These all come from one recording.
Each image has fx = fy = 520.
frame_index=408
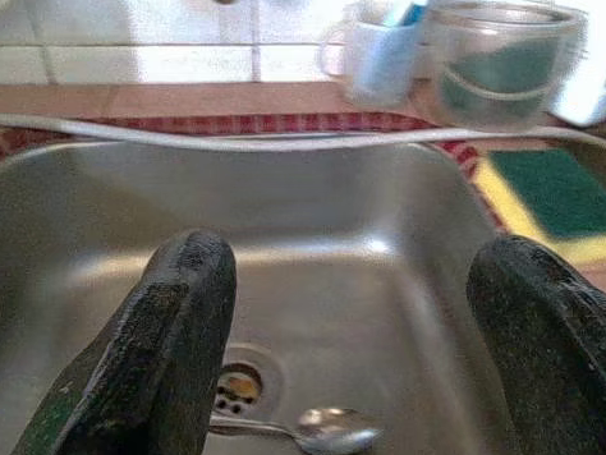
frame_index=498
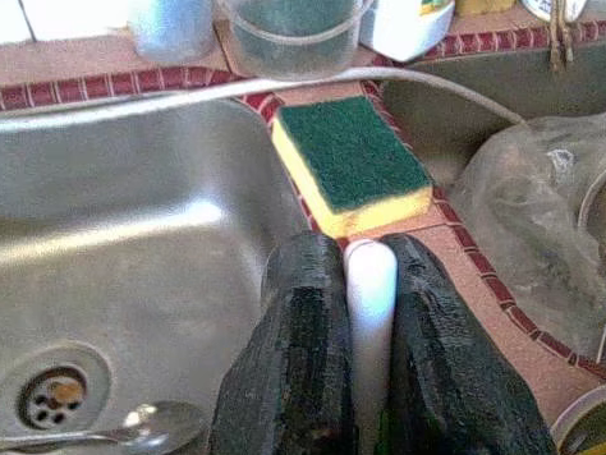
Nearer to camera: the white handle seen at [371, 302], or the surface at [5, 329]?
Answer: I'd say the white handle seen at [371, 302].
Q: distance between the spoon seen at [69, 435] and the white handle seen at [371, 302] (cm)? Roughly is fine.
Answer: ~37 cm
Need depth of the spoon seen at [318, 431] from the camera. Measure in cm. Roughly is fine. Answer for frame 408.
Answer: 39 cm.
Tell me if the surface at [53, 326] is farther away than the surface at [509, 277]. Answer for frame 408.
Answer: yes
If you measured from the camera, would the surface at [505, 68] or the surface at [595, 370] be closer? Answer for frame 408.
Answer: The surface at [595, 370], I think.
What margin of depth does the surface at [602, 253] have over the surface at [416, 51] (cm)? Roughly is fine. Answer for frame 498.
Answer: About 8 cm further away.
